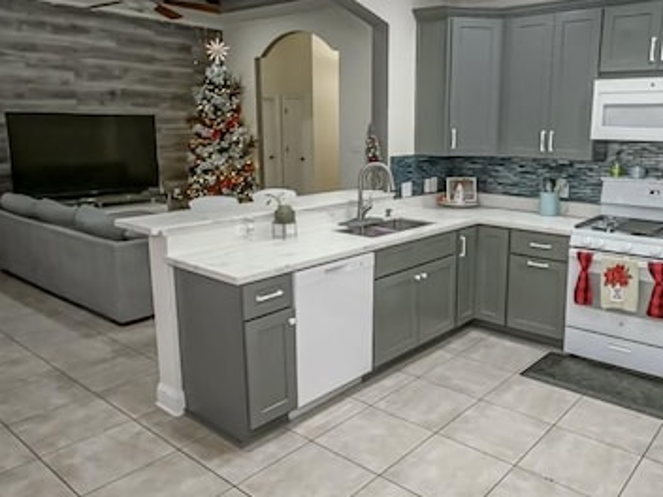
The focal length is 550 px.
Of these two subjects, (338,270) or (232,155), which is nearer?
(338,270)

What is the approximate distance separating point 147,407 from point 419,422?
153 centimetres

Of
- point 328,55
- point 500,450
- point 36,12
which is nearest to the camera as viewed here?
point 500,450

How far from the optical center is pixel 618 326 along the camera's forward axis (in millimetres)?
3428

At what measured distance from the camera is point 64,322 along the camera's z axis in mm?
4740

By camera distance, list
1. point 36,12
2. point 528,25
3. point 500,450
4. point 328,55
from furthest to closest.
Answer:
1. point 328,55
2. point 36,12
3. point 528,25
4. point 500,450

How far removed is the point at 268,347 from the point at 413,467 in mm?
907

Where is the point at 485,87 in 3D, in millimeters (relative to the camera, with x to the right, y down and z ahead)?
(1234, -1287, 4209)

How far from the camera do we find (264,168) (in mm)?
8421

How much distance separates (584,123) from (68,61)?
615 cm

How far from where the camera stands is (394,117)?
4340 millimetres

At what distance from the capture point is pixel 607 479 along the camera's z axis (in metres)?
2.44

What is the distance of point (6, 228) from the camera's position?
5834mm

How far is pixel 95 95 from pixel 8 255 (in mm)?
2505

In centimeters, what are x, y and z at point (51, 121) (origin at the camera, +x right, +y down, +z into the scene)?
(-322, -153, 709)

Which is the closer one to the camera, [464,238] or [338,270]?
[338,270]

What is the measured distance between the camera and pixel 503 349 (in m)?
3.93

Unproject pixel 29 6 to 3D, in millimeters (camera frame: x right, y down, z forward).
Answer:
(-3369, -2781, 6817)

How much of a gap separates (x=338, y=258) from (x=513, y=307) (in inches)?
65.0

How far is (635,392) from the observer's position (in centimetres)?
317

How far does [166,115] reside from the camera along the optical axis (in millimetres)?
8058

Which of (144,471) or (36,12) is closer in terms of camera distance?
(144,471)

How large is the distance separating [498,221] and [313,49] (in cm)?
521
